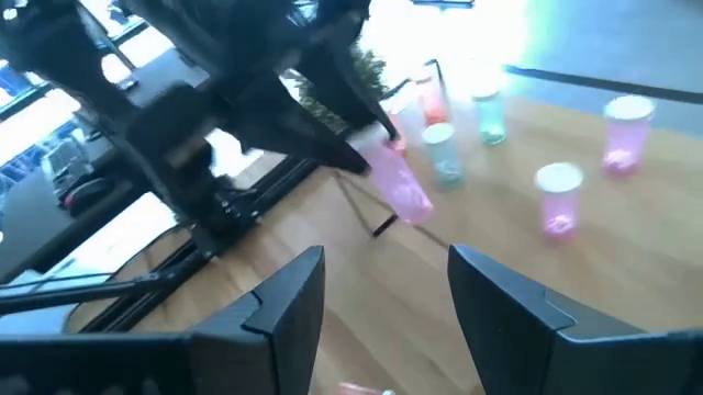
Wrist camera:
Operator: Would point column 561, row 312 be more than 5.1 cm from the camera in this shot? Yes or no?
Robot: yes
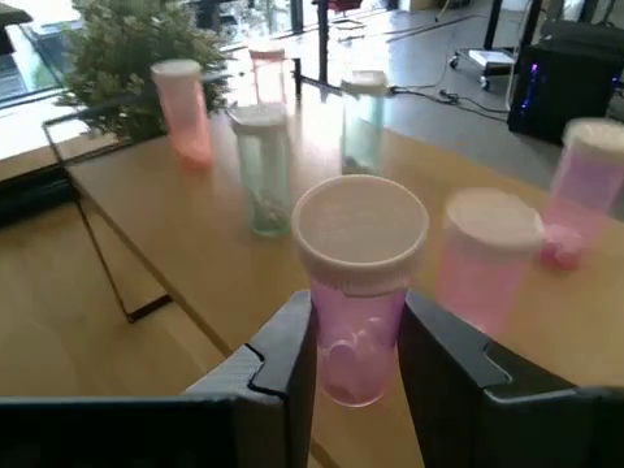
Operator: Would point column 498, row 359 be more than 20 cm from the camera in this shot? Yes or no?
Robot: no
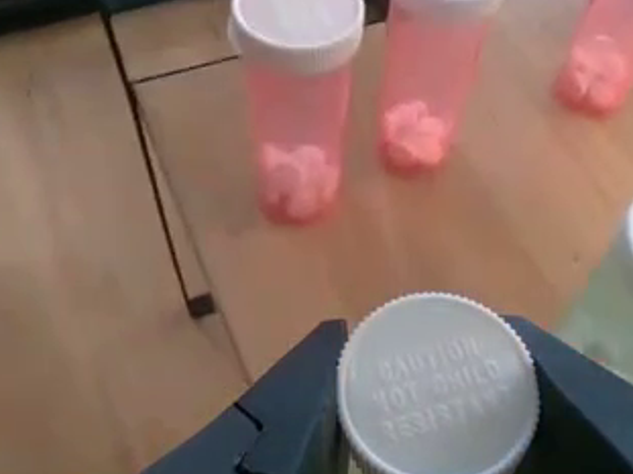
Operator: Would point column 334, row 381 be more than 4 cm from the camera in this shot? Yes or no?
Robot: yes
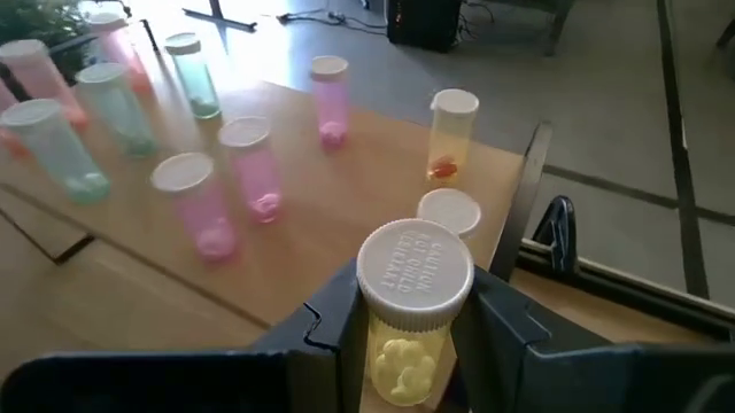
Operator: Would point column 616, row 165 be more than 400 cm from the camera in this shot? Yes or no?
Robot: no
